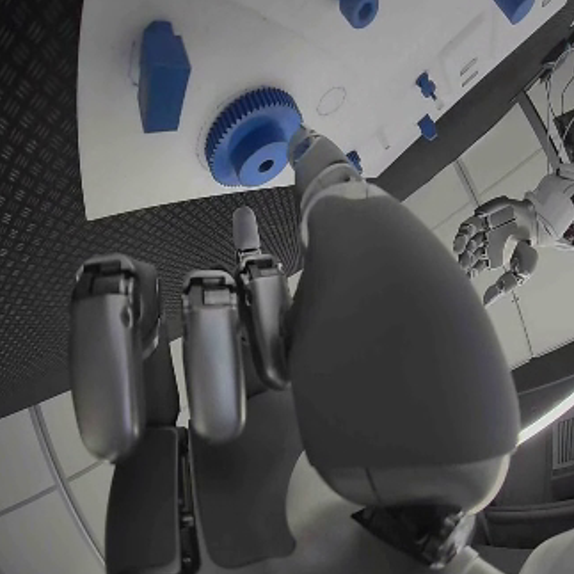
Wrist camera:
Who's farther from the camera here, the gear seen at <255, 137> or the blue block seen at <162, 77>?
The gear
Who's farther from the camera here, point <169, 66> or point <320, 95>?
Point <320, 95>
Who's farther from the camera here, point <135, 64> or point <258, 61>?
Point <258, 61>
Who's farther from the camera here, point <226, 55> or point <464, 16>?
Point <464, 16>
